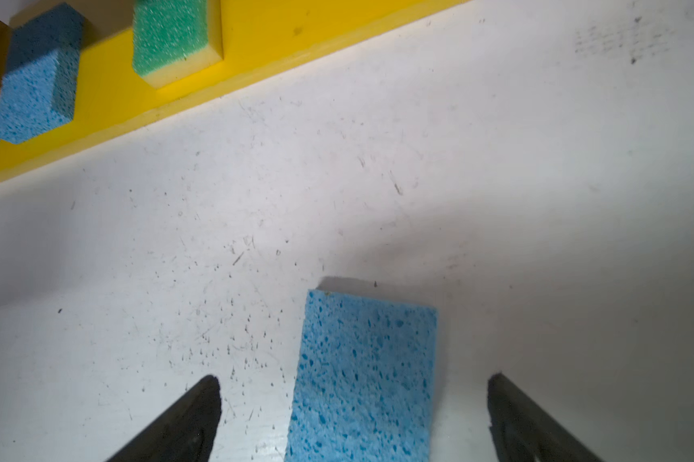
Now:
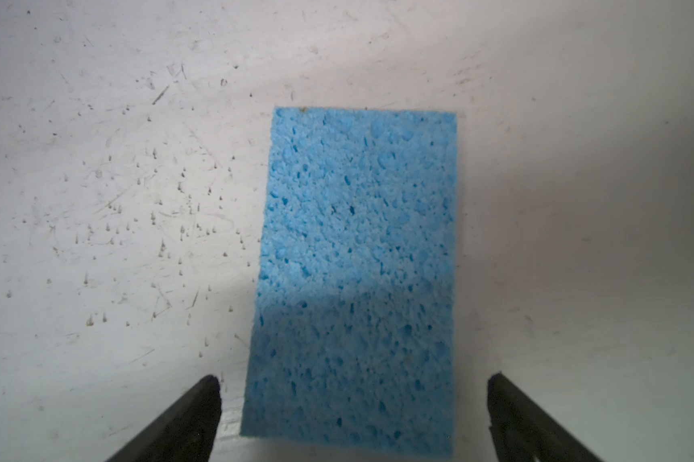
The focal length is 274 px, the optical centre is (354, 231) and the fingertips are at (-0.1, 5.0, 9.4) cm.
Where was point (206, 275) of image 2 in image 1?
[259, 397]
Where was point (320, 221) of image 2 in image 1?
[334, 381]
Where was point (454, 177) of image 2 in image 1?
[433, 362]
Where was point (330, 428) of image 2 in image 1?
out of view
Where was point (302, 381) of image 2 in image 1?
out of view
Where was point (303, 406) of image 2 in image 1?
out of view
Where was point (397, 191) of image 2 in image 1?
[389, 367]
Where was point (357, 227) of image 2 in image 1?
[360, 390]
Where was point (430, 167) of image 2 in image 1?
[414, 351]
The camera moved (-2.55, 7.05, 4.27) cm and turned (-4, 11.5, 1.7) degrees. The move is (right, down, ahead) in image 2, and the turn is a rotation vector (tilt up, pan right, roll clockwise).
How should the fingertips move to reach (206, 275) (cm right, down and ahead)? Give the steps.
Match in image 1: (259, 397)
Lens distortion: small
Without the rotation = (259, 397) rotated by (4, -11.5, -1.7) degrees = (203, 389)
Parallax in y = 389 − 275 = 114 px
Pixels from centre = 389 − 231 = 158 px
Depth = (focal length × move down − pixels from centre × move ahead) ÷ parallax = (274 × 7.05 − 158 × 4.27) ÷ 114 = (1931.7 − 674.66) ÷ 114 = 1257.04 ÷ 114 = 11.0 cm
Right of the camera = (x − centre x) × depth ÷ focal length = (206 − 354) × 11.0 ÷ 274 = -5.9 cm
Down from the camera = (y − centre y) × depth ÷ focal length = (275 − 231) × 11.0 ÷ 274 = 1.8 cm
Offset = (right, down, depth) − fingertips = (-5.9, 1.8, 11.0) − (-0.1, 5.0, 9.4) = (-5.8, -3.2, 1.6) cm
Between the fingers? no
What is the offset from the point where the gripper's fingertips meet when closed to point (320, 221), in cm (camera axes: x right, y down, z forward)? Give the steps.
Match in image 1: (334, 381)
Lens distortion: small, but non-square pixels can throw off triangulation
Depth ≈ 10.7 cm
Right of the camera = (x − centre x) × depth ÷ focal length = (320 − 354) × 10.7 ÷ 274 = -1.3 cm
Down from the camera = (y − centre y) × depth ÷ focal length = (221 − 231) × 10.7 ÷ 274 = -0.4 cm
Offset = (right, down, depth) − fingertips = (-1.3, -0.4, 10.7) − (-0.1, 5.0, 9.4) = (-1.2, -5.4, 1.3) cm
Between the fingers? no
